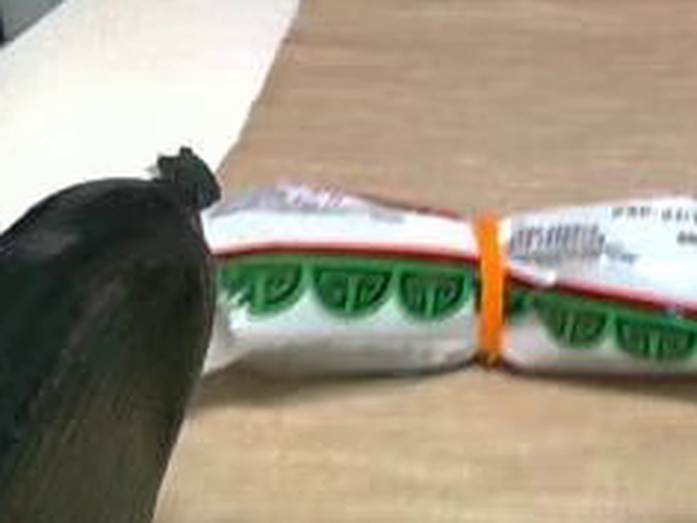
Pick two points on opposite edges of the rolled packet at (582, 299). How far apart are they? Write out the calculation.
True span ≈ 2.5 cm
Edge pixels: (582, 372), (583, 207)
Span in the image = √((583 − 582)² + (372 − 207)²) = 165 px
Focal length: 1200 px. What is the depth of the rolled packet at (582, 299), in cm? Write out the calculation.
Depth = focal length × true span / span in the image = 1200 × 2.5 / 165 = 18.2 cm
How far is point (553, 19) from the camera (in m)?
0.365
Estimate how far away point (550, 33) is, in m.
0.354
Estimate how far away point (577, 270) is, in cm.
18.1
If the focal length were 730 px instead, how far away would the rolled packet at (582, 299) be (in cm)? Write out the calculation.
Depth = focal length × true span / span in the image = 730 × 2.5 / 165 = 11.1 cm
